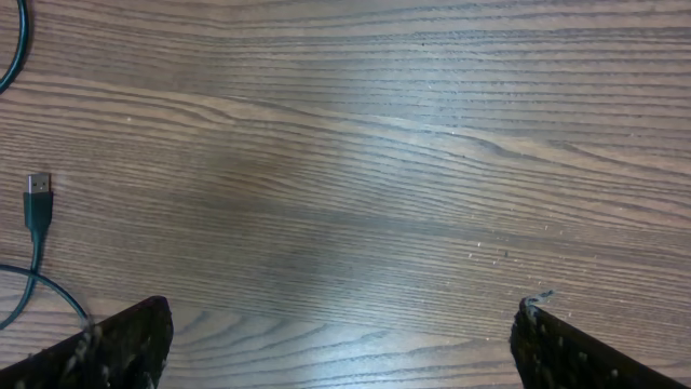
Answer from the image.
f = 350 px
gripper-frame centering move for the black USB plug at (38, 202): left 22 centimetres / down 4 centimetres
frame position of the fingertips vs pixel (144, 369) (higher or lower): higher
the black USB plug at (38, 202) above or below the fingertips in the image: above
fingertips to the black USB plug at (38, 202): 27 centimetres
